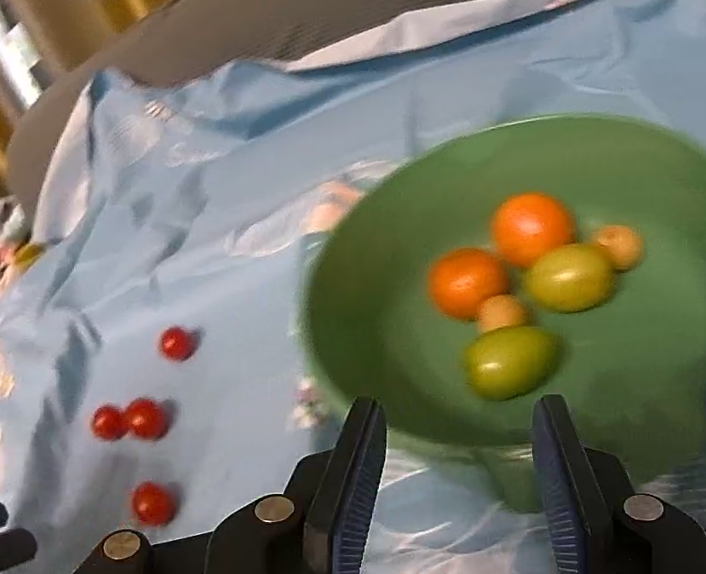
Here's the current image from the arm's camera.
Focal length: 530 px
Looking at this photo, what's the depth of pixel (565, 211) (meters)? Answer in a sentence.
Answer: Pixel (565, 211) lies at roughly 0.274 m from the camera.
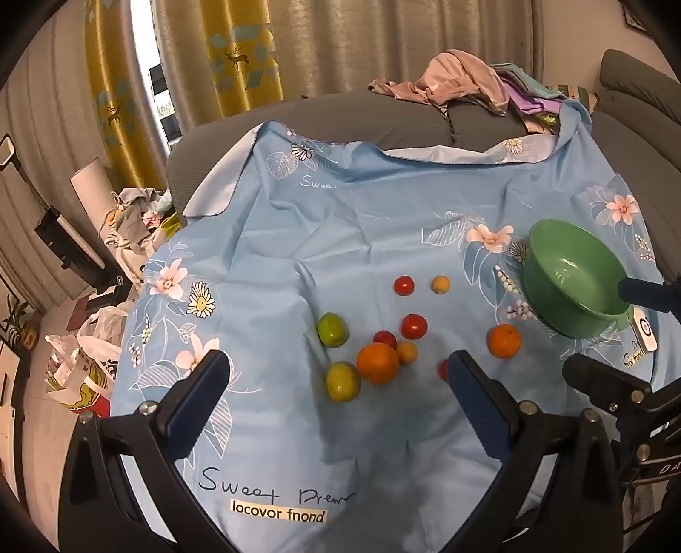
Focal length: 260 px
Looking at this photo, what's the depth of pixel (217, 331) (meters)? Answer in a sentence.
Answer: Pixel (217, 331) lies at roughly 0.331 m from the camera.
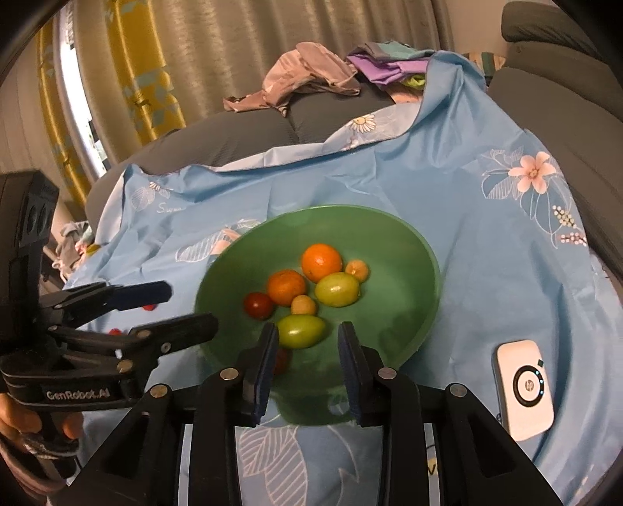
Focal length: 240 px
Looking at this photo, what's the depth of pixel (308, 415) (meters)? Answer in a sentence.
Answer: Pixel (308, 415) lies at roughly 0.113 m from the camera.
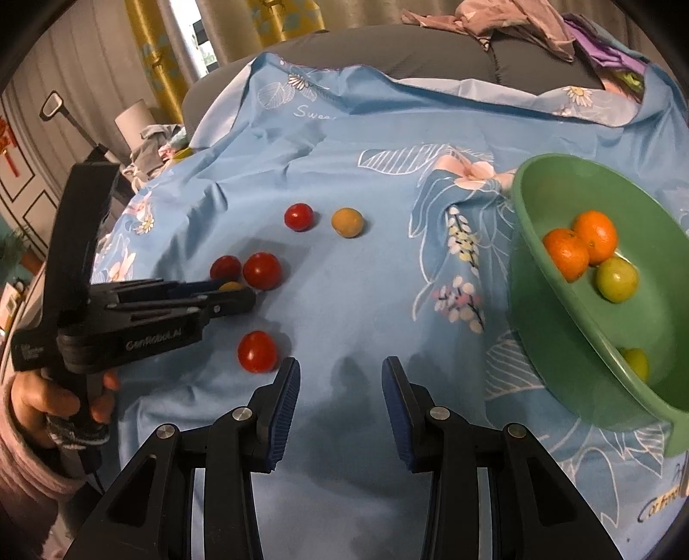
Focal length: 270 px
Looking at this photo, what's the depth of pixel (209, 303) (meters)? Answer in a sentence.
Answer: Pixel (209, 303) lies at roughly 0.160 m from the camera.
